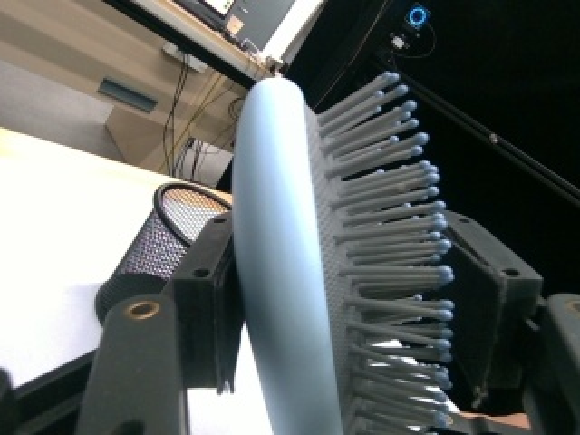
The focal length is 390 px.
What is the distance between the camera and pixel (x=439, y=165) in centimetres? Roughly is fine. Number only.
129
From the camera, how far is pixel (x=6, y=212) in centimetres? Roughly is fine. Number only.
30
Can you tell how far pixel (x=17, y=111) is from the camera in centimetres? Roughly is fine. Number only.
164
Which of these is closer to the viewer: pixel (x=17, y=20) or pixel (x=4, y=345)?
pixel (x=4, y=345)
